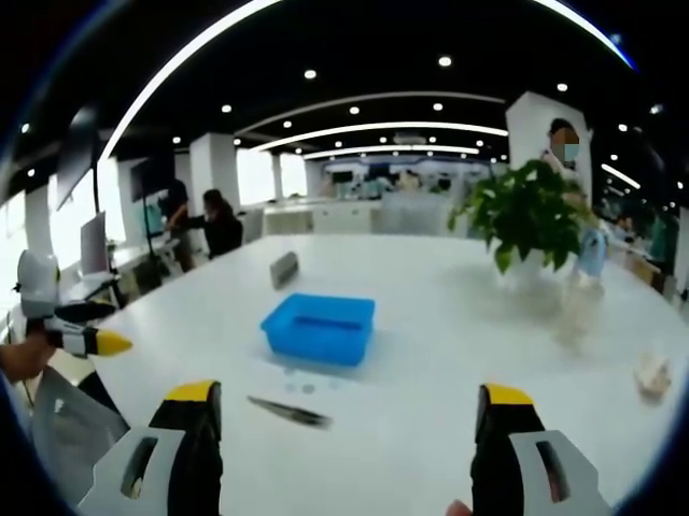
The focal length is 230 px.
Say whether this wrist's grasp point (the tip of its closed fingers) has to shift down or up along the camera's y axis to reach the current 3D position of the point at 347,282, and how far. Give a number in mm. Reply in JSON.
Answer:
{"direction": "up", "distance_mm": 42}

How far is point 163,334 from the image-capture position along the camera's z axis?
0.39 m

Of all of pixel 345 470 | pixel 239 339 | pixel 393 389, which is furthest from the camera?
pixel 239 339

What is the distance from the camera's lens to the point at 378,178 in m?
5.23

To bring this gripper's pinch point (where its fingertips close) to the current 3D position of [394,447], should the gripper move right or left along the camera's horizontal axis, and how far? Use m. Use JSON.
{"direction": "right", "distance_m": 0.047}

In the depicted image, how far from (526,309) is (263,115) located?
4.78 metres

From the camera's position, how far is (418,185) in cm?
527.0

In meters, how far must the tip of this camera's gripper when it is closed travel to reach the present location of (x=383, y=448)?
0.15

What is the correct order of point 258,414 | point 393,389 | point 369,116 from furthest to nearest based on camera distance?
1. point 369,116
2. point 393,389
3. point 258,414

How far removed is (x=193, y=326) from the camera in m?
0.43

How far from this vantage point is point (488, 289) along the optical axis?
50.9 centimetres

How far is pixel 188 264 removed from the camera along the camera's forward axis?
2.29m

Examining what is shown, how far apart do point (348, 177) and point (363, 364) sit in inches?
221.13

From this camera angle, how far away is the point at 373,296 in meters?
0.53

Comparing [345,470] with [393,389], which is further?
[393,389]

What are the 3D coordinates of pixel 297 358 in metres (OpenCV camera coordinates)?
(-0.080, 0.135, 0.344)

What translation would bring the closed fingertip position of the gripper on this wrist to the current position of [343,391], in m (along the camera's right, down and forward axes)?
(-0.009, 0.095, 0.152)

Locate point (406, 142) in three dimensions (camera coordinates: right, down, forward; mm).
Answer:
(1480, -3330, 4924)

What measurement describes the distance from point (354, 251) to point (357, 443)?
2.394ft

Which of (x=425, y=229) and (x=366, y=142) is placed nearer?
(x=425, y=229)

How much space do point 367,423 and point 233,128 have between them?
5.19 meters

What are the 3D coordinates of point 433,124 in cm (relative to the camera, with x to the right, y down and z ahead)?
(176.6, -310.5, 372.1)

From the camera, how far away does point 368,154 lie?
527.6cm

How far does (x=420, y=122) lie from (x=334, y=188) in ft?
8.80

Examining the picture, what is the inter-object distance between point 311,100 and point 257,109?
986mm

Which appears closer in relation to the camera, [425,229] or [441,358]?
[441,358]

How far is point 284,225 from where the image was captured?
3.83 metres
